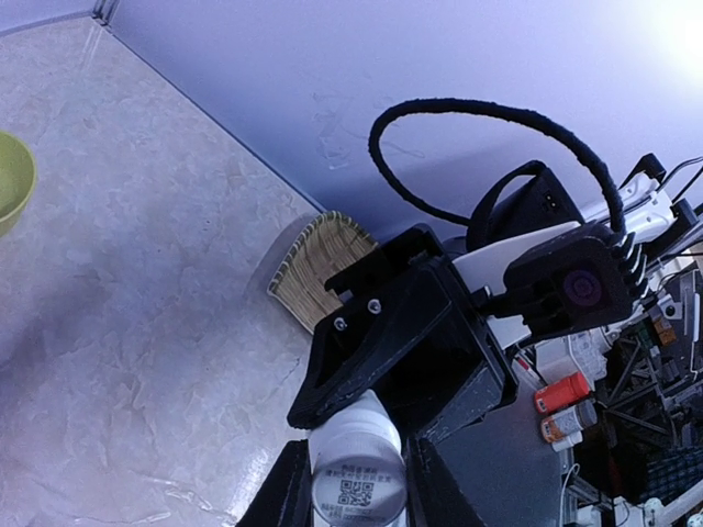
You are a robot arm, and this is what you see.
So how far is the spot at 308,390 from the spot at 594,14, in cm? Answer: 57.8 cm
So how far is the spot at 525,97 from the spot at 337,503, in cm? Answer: 55.9 cm
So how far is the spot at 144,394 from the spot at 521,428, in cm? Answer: 61.4 cm
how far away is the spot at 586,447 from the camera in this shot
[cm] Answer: 245.0 cm
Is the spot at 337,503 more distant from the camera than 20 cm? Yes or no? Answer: no
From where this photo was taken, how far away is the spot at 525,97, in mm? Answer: 483 mm
